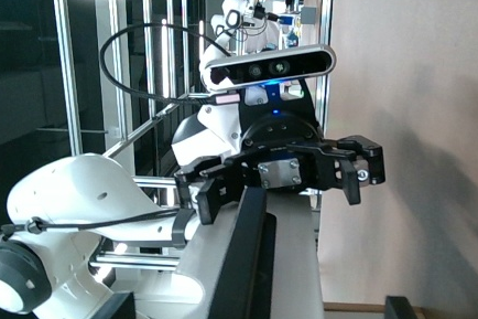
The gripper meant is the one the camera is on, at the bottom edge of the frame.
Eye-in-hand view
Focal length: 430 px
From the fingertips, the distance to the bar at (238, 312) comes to 1cm.
